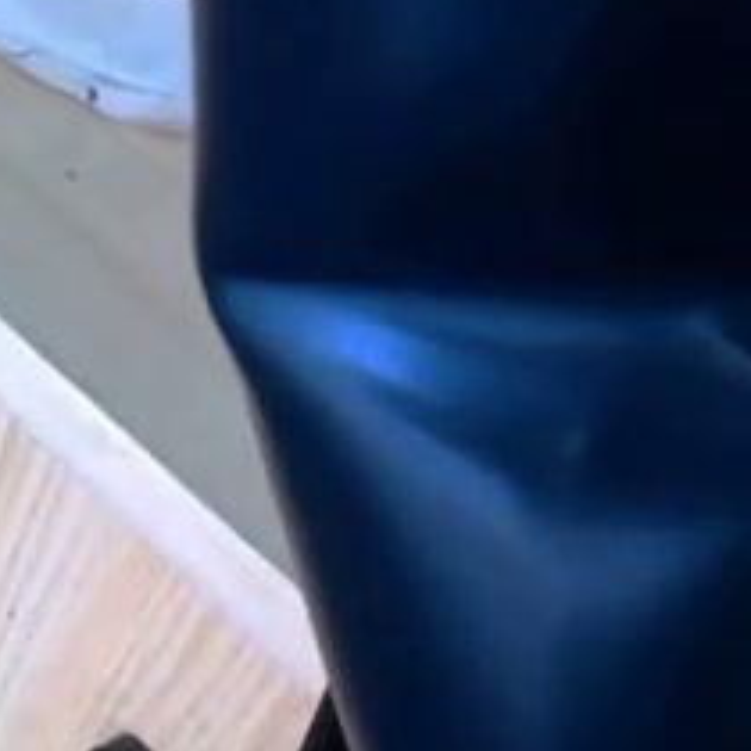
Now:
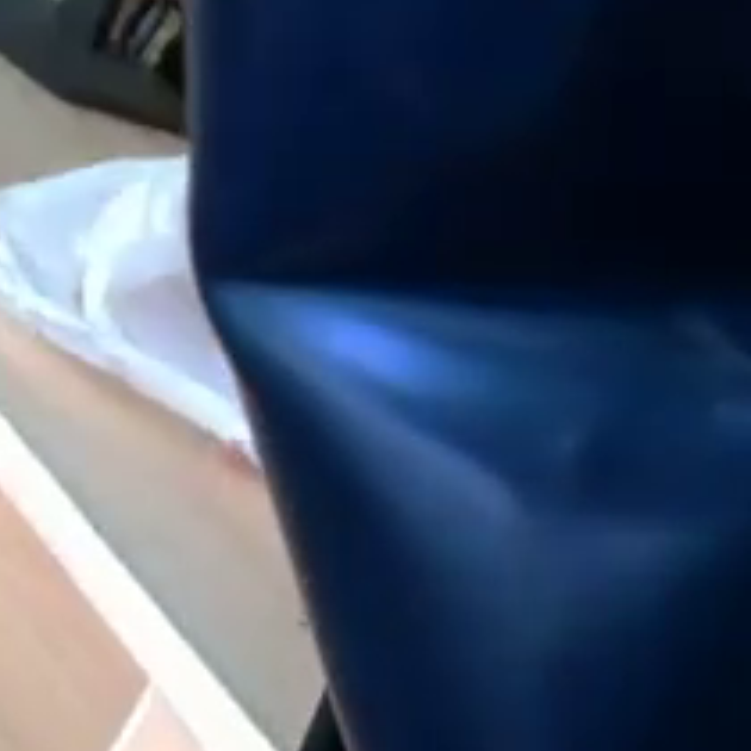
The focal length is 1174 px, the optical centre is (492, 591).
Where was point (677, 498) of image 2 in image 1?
on the gripper
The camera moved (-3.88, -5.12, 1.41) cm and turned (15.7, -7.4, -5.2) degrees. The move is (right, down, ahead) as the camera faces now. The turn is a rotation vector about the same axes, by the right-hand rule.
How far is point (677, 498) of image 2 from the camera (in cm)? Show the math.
Same point in image 1: it moves with the camera, so can't triangulate
Estimated depth ≈ 4.9 cm
